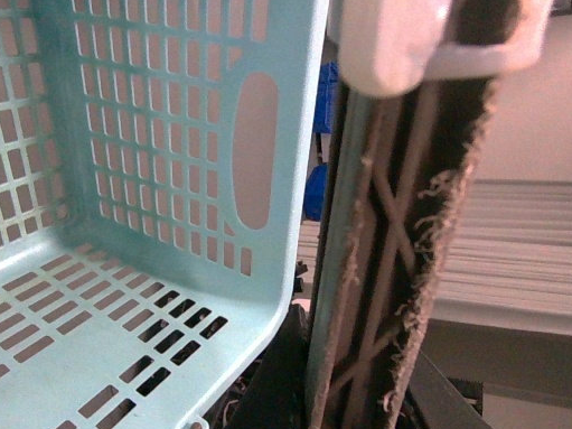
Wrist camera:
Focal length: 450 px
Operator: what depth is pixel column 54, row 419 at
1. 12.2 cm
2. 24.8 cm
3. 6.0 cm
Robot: 2
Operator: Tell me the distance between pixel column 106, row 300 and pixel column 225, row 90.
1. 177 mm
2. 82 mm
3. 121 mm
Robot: 1
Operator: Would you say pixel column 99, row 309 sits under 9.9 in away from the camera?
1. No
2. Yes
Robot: 1
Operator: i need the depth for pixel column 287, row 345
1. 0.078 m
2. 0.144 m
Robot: 1
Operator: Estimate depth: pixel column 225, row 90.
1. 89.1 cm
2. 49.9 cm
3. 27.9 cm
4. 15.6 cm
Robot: 3
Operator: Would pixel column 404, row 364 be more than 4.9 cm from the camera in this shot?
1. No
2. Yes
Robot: 2
